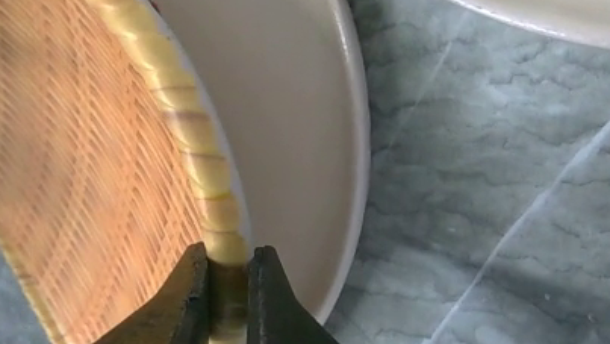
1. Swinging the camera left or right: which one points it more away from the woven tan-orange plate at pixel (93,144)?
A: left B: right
B
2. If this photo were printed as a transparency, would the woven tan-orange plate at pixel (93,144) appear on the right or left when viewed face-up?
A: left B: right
A
